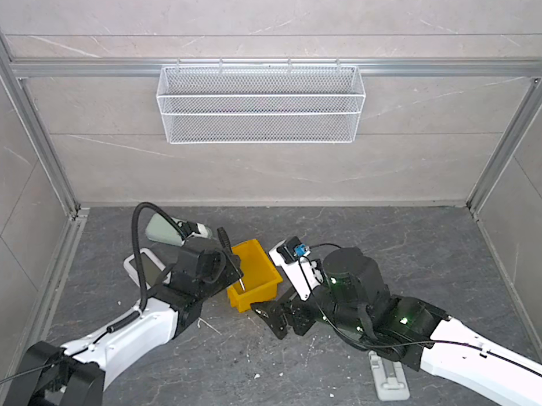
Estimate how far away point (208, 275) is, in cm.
71.5
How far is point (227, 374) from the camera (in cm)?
91.1
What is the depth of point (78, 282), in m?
1.07
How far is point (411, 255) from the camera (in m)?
1.12
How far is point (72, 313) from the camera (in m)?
1.01
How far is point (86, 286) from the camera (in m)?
1.05
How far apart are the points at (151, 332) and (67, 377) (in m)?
0.12
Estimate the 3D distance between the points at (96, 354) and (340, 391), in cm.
57.1
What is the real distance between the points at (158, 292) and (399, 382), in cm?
54.7
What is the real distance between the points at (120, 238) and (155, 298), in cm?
56.7
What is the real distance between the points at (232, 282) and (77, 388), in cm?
39.8
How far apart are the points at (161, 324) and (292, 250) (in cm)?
21.7
